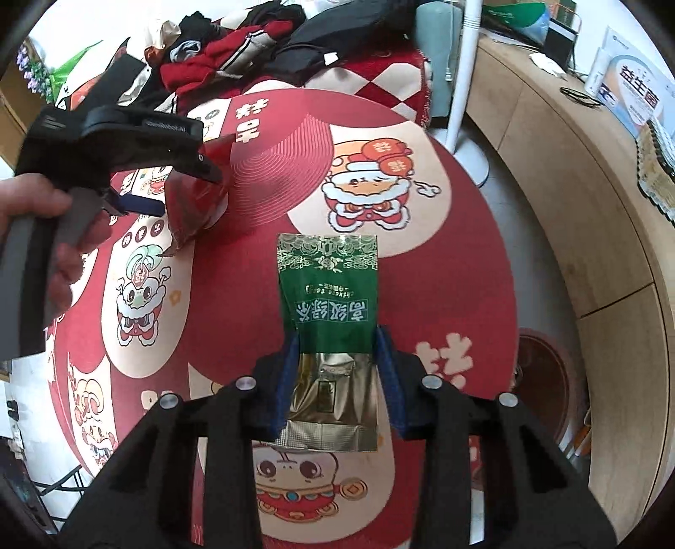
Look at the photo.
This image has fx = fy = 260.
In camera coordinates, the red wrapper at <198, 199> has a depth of 19 cm.
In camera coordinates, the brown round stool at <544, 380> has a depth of 32 cm.
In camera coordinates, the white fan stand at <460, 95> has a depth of 53 cm.
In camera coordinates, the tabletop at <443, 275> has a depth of 18 cm.
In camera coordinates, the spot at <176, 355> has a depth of 18 cm.
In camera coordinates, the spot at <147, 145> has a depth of 12 cm.
